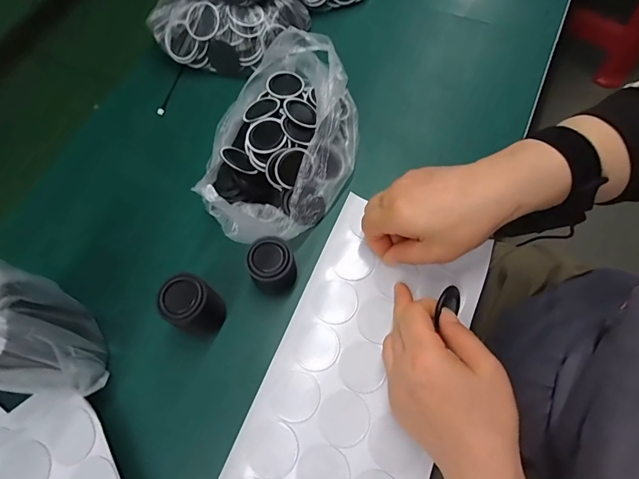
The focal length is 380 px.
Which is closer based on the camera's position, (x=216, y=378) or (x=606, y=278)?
(x=216, y=378)

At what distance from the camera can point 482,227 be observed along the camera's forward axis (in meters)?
0.271

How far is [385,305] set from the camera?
1.085 feet

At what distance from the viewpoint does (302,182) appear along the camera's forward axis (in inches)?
13.79

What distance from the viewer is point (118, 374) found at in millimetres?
324

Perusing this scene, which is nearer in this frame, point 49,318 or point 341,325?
point 49,318

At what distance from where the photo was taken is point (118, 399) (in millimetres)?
312

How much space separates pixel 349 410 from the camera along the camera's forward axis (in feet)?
0.982

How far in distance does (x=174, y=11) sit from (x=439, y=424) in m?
0.469

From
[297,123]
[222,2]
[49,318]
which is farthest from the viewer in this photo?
[222,2]

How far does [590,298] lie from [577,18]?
3.729ft

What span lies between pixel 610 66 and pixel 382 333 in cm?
142.5

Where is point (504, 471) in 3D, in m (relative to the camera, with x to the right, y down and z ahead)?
(0.108, 0.136, 0.223)

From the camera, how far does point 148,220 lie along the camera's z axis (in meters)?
0.415

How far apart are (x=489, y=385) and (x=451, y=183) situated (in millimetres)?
140

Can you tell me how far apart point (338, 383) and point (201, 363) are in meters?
0.152

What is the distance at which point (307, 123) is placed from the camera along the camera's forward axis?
0.368 m

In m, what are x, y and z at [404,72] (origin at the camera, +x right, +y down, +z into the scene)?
(0.115, -0.227, 0.517)

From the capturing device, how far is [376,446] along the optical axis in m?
0.288

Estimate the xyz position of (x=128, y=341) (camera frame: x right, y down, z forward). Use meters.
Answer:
(-0.173, 0.092, 0.344)

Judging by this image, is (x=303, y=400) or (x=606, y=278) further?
(x=606, y=278)

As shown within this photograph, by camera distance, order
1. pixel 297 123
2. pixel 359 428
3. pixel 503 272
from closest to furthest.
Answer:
pixel 359 428 < pixel 297 123 < pixel 503 272

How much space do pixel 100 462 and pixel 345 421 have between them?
0.184 meters
